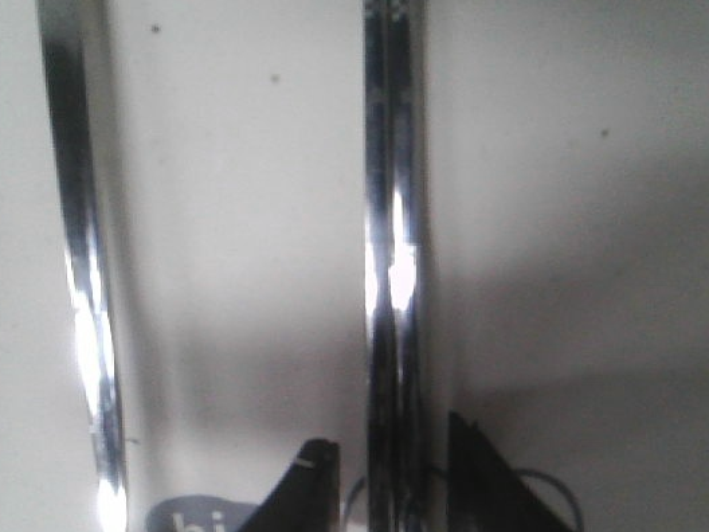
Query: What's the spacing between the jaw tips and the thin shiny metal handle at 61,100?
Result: 3.6 in
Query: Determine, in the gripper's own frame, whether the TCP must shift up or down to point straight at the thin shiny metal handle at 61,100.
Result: up
